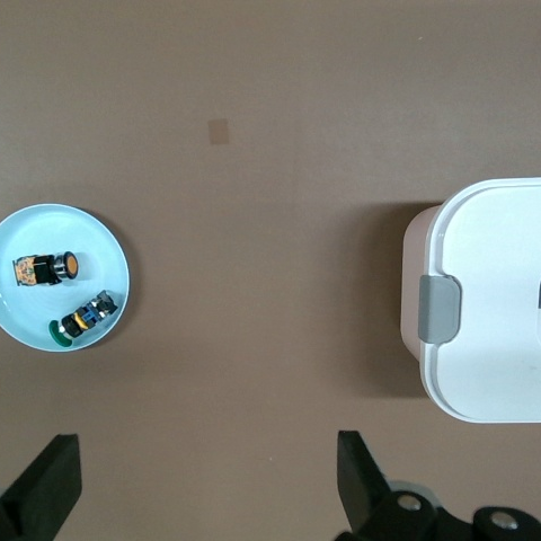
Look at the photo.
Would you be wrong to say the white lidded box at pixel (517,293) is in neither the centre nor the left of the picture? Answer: no
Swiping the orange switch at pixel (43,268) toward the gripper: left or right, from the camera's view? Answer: right
